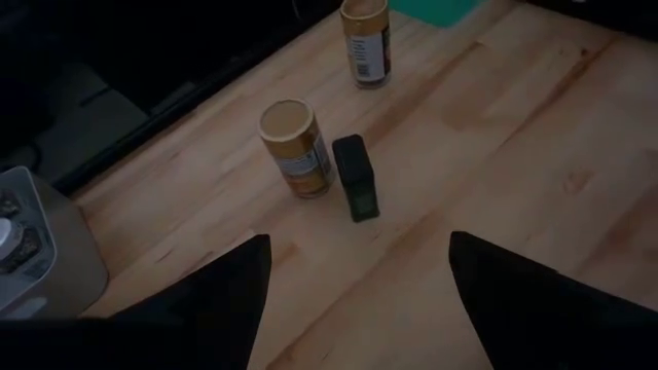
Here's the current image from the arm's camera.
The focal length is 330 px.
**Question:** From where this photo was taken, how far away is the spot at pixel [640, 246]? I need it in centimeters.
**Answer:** approximately 30.8cm

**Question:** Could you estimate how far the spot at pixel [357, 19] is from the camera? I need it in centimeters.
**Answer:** approximately 39.0cm

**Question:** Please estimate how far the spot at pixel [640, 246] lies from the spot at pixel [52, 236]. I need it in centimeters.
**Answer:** approximately 58.7cm

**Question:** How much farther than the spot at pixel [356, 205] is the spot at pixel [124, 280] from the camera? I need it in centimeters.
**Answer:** approximately 5.4cm

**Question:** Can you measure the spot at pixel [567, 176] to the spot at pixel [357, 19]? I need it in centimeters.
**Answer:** approximately 29.4cm

